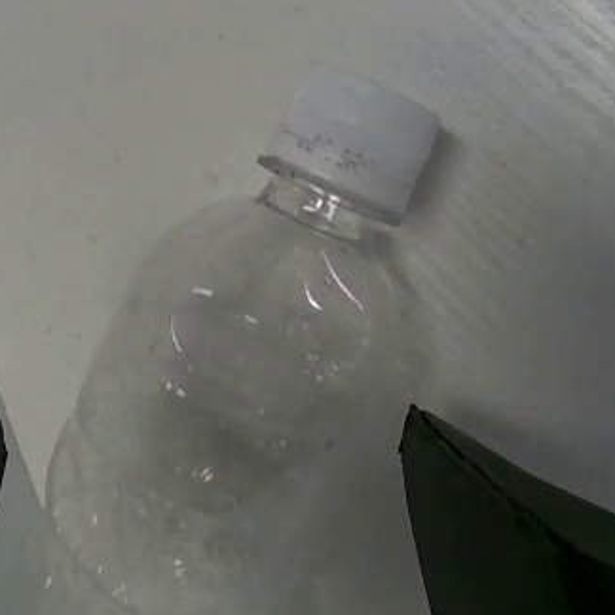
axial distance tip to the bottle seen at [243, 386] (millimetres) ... 32
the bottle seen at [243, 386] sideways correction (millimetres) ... 9 right
